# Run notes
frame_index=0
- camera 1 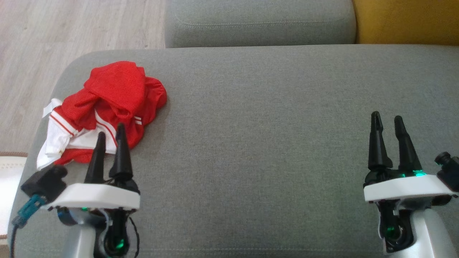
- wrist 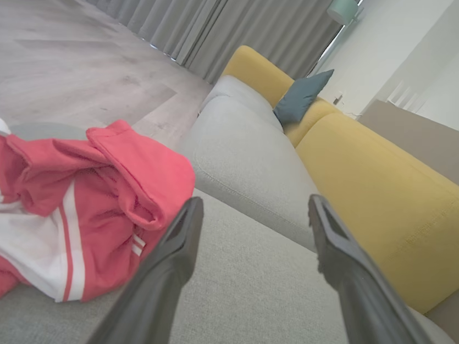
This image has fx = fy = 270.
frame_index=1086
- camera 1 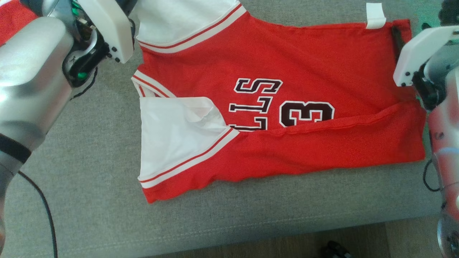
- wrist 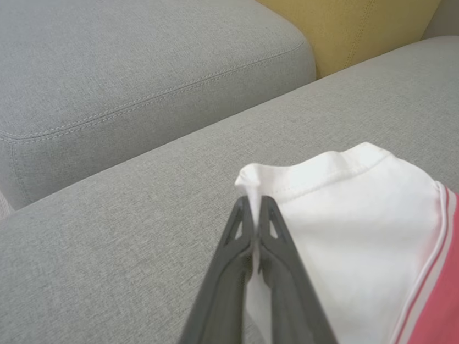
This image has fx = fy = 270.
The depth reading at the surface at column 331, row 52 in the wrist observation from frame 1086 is 54 cm.
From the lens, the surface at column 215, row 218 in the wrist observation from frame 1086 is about 20 cm away.
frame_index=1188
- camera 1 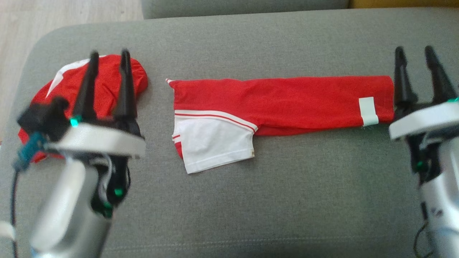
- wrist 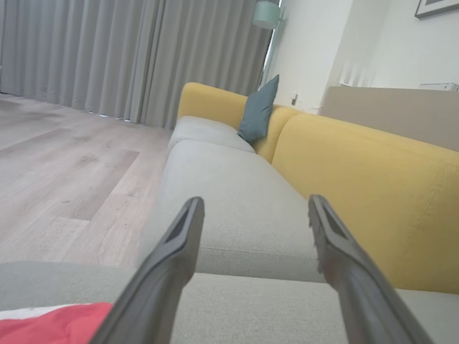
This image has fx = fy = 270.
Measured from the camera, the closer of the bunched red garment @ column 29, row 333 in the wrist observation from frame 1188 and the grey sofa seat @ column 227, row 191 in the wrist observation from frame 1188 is the bunched red garment.
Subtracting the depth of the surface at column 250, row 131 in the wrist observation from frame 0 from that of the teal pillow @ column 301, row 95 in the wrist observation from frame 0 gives 78 cm.
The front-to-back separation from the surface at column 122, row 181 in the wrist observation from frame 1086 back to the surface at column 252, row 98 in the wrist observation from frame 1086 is 21 cm.
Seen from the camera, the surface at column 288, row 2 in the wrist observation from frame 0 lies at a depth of 327 cm.
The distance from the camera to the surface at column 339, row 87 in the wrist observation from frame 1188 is 170 cm.
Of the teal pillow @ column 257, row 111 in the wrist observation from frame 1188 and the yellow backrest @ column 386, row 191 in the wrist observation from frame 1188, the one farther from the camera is the teal pillow.
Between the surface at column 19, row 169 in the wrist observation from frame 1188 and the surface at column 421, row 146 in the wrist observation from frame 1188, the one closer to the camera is the surface at column 421, row 146 in the wrist observation from frame 1188.
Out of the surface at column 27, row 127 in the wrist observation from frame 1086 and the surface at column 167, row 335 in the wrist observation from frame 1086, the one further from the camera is the surface at column 27, row 127 in the wrist observation from frame 1086.
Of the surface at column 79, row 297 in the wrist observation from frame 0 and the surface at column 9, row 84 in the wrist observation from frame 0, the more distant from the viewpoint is the surface at column 9, row 84 in the wrist observation from frame 0.
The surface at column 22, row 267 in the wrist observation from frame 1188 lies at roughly 41 cm from the camera.
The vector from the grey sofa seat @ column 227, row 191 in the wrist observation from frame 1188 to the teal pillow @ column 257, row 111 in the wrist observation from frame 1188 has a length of 116 cm.
